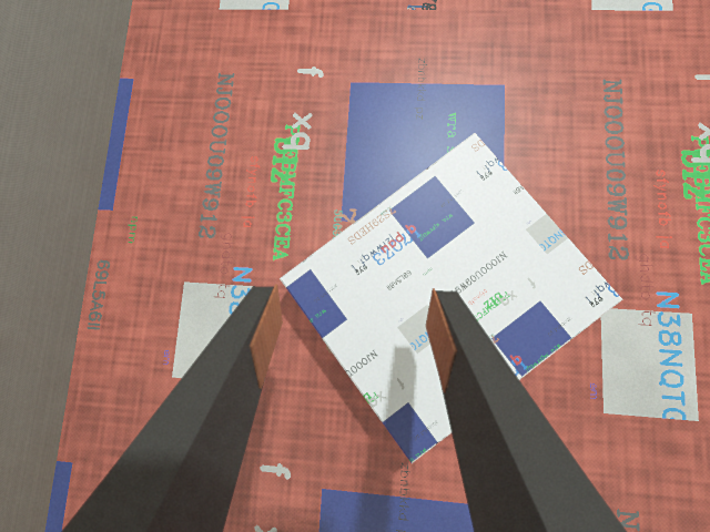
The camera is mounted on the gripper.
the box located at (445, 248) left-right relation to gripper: right
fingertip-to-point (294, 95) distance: 13.6 centimetres
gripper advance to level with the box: 4.0 centimetres
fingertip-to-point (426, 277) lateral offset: right: 3.1 centimetres
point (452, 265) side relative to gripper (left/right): right
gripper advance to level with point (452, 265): 3.5 centimetres
